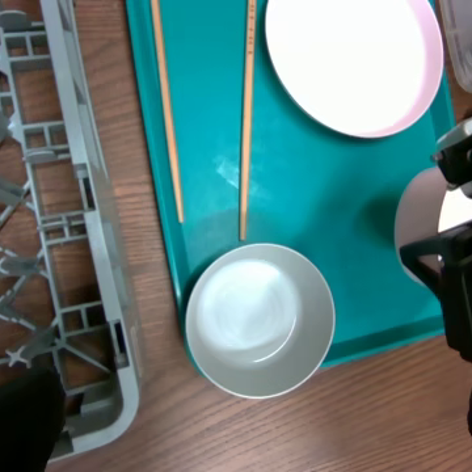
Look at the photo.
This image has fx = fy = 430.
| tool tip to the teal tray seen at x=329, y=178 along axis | 317 mm |
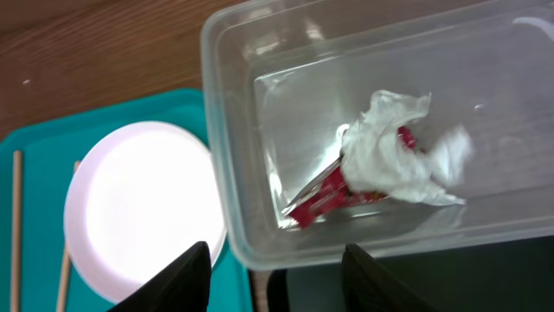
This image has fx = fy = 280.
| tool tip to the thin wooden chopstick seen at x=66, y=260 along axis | 165 mm |
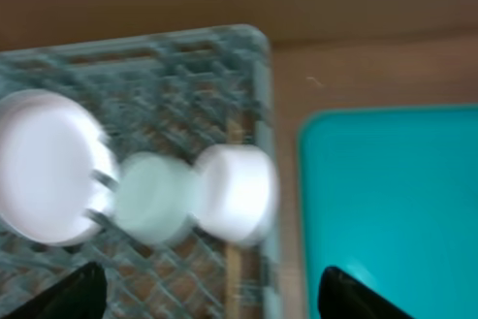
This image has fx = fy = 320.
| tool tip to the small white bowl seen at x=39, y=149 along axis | 285 mm |
